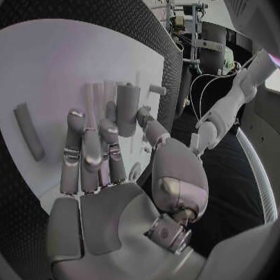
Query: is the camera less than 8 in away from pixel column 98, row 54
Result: Yes
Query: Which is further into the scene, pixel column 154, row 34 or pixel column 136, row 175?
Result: Pixel column 136, row 175 is farther.
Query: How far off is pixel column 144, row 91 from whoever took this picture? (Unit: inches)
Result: Estimated at 8.3 in.
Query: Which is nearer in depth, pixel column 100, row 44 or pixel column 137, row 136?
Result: Should be pixel column 100, row 44.
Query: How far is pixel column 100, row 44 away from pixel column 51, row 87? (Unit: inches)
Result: Estimated: 3.1 in.
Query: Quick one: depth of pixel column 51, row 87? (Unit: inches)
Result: I'd say 2.5 in.
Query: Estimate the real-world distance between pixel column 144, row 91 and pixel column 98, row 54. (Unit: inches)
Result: That's roughly 5.3 in.
